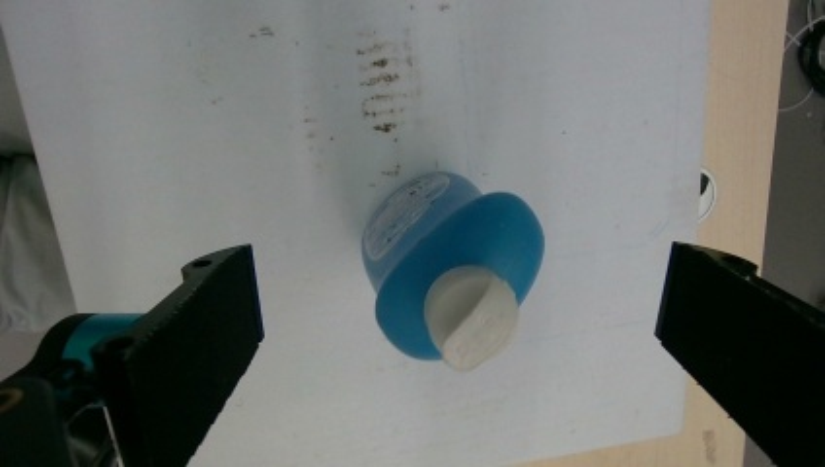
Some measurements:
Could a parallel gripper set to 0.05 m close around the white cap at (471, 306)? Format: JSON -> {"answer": true}
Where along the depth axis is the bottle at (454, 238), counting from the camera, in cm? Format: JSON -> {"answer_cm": 16.7}
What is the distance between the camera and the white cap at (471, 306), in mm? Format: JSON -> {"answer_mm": 137}
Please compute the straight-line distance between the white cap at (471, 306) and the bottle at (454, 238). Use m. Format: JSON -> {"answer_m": 0.037}
